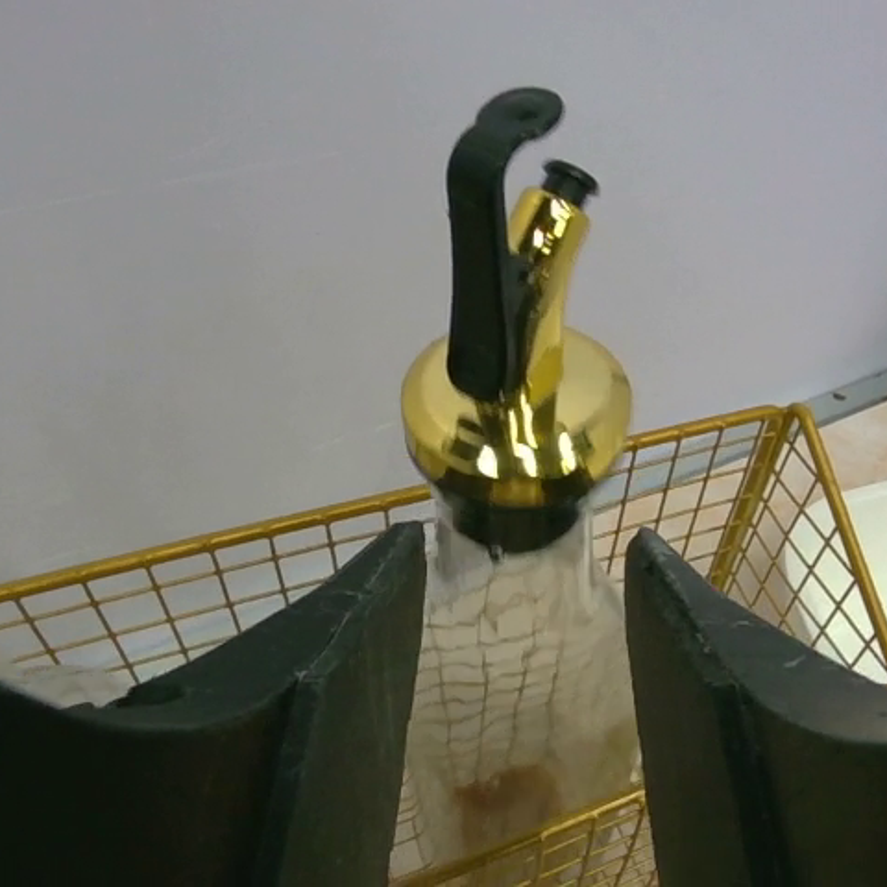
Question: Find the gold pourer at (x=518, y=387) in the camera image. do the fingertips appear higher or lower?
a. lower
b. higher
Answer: a. lower

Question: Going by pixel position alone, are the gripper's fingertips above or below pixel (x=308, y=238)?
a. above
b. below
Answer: b. below

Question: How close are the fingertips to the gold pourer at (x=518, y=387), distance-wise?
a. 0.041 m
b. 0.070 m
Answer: a. 0.041 m

